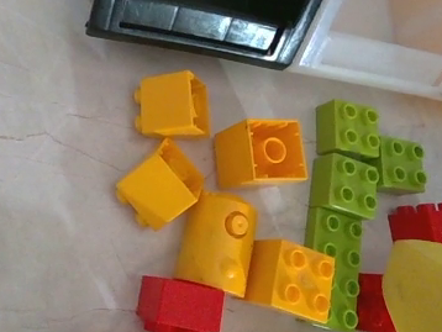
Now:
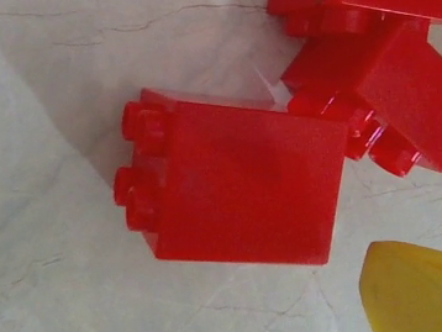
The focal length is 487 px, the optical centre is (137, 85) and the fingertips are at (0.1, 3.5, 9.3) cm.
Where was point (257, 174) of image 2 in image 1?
out of view
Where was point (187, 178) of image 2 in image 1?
out of view
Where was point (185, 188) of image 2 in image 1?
out of view
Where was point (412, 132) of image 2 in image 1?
out of view
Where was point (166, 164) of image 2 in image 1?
out of view
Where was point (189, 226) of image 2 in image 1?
out of view
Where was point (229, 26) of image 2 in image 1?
[115, 321]
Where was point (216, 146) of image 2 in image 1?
out of view
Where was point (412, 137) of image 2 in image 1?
out of view
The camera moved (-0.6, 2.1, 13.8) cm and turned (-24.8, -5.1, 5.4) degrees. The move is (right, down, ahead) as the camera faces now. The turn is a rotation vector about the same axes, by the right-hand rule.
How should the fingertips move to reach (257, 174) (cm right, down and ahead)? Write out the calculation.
Match in image 1: out of view, so can't triangulate
Depth ~ 9.6 cm
Right of the camera = (x - centre x) * depth / focal length = (257 - 137) * 9.6 / 487 = 2.4 cm
Down from the camera = (y - centre y) * depth / focal length = (174 - 85) * 9.6 / 487 = 1.8 cm
From the fingertips = (right, down, depth) - fingertips = (2.4, 1.8, 9.6) - (0.1, 3.5, 9.3) = (2.3, -1.7, 0.3) cm
If I closed now, would that point be between the fingertips? maybe
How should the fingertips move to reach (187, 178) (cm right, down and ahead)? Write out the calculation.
Match in image 1: out of view, so can't triangulate
Depth ~ 9.3 cm
Right of the camera = (x - centre x) * depth / focal length = (187 - 137) * 9.3 / 487 = 1.0 cm
Down from the camera = (y - centre y) * depth / focal length = (178 - 85) * 9.3 / 487 = 1.8 cm
From the fingertips = (right, down, depth) - fingertips = (1.0, 1.8, 9.3) - (0.1, 3.5, 9.3) = (0.9, -1.7, 0.0) cm
If I closed now, would that point be between the fingertips? maybe
